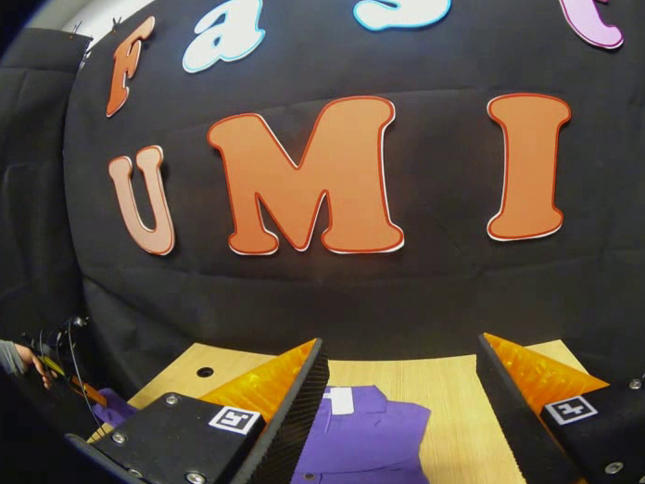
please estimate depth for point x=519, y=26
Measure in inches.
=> 11.5 inches
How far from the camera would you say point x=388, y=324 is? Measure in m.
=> 0.631 meters
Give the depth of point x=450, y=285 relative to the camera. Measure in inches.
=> 21.2 inches
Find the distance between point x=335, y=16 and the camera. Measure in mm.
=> 384 millimeters
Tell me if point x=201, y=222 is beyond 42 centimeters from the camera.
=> Yes
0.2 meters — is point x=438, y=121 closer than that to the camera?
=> No
